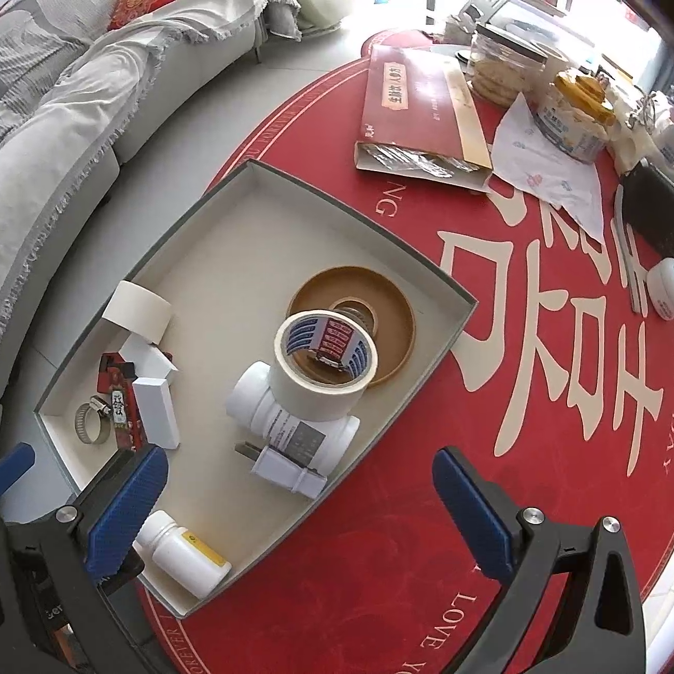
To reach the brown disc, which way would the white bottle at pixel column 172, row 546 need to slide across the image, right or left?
right
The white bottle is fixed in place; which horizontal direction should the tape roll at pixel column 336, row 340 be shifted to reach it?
left
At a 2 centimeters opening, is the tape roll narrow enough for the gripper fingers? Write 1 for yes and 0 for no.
0
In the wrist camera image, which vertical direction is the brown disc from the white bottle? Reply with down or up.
up
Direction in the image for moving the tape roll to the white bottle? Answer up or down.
down
